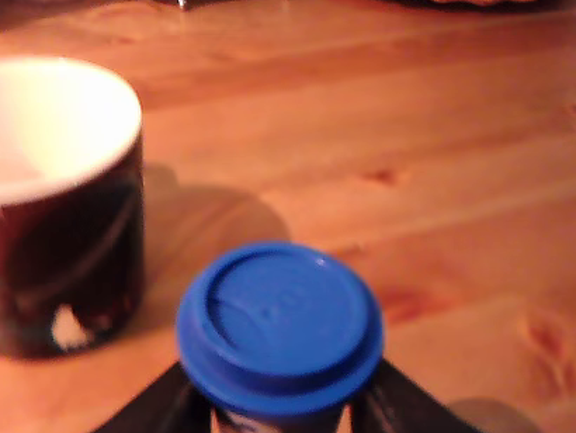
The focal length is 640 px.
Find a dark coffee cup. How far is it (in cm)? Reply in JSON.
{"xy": [9, 210], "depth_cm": 17.8}
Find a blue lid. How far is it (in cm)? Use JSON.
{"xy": [280, 328], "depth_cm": 10.6}
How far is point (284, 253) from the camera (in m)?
0.118
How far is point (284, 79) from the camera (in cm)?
39.8
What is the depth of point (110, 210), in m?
0.198
